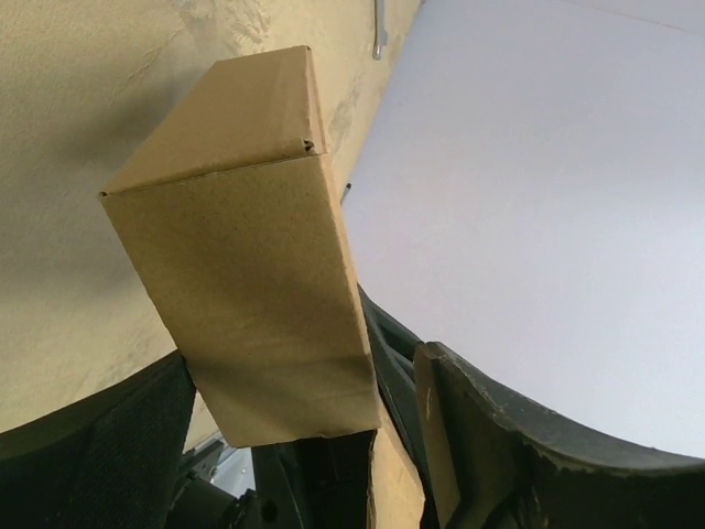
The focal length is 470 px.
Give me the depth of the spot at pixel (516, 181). 73 centimetres.
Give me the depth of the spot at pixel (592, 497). 5 centimetres.
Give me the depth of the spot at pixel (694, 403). 68 centimetres.
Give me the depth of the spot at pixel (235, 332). 12 centimetres.
